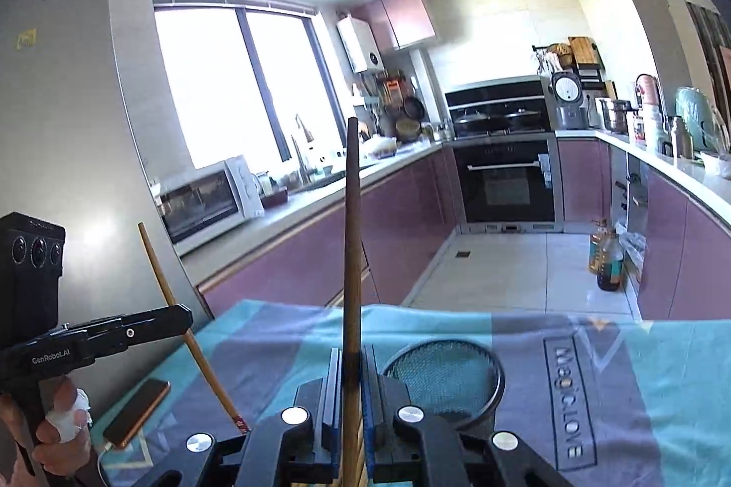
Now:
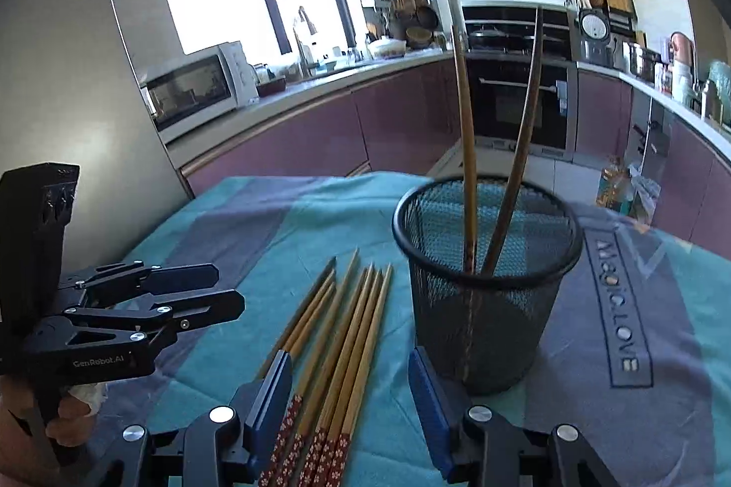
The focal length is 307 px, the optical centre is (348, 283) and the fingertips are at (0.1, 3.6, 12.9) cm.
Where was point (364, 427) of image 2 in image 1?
out of view
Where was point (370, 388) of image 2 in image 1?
[371, 485]
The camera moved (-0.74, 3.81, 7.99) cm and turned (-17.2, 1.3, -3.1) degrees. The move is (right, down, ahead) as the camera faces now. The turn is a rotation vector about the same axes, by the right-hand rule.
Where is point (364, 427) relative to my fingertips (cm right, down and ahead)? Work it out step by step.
In image 1: out of view, so can't triangulate
Depth ≈ 16.3 cm
Right of the camera ≈ 0.9 cm
Down from the camera ≈ 8.3 cm
From the fingertips = (right, down, depth) − fingertips = (0.9, 8.3, 16.3) − (0.1, 3.6, 12.9) = (0.8, 4.7, 3.4) cm
Between the fingers? no
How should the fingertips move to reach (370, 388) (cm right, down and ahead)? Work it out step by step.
In image 1: (371, 485)
Lens distortion: too large to triangulate
Depth ≈ 18.1 cm
Right of the camera ≈ 1.3 cm
Down from the camera ≈ 6.4 cm
From the fingertips = (right, down, depth) − fingertips = (1.3, 6.4, 18.1) − (0.1, 3.6, 12.9) = (1.2, 2.8, 5.2) cm
Between the fingers? no
